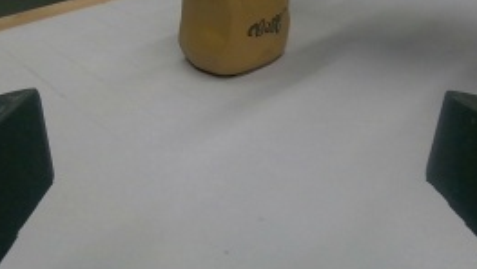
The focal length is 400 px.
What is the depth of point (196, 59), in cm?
28.2
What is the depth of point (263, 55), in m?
0.283
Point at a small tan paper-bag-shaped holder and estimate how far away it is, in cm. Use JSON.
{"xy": [234, 24], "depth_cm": 25.9}
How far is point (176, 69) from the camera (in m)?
0.294
